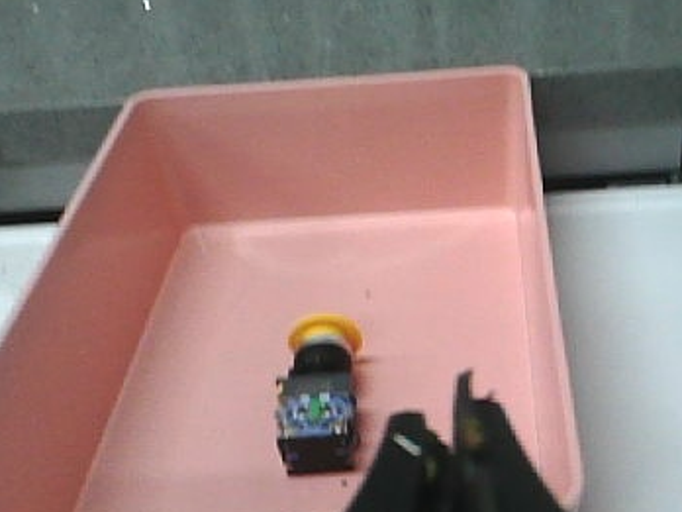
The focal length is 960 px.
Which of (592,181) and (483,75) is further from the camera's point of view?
(592,181)

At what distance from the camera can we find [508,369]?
0.507 meters

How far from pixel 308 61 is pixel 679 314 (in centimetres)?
27.6

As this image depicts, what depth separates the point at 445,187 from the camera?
0.606 m

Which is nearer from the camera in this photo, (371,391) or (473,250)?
(371,391)

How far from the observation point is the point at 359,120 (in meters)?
0.581

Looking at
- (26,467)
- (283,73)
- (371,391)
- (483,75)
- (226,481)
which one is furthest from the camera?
(283,73)

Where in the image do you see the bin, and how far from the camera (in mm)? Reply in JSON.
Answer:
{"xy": [106, 224], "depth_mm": 532}

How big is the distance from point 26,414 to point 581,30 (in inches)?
15.44

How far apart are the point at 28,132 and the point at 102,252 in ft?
0.456

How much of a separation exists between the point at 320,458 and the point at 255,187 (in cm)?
21.3

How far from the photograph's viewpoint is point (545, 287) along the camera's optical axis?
40.7 cm

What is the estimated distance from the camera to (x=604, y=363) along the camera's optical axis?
504 millimetres

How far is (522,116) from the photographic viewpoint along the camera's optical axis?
0.541 meters

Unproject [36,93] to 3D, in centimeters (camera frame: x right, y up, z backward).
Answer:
(-19.0, 10.3, -62.6)

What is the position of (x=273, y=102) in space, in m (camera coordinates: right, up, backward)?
(-0.040, 0.091, -0.579)

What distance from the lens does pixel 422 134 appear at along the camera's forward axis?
22.95 inches

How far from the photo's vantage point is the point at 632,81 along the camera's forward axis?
566mm

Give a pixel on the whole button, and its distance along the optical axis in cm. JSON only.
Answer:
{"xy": [320, 403], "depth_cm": 46.8}
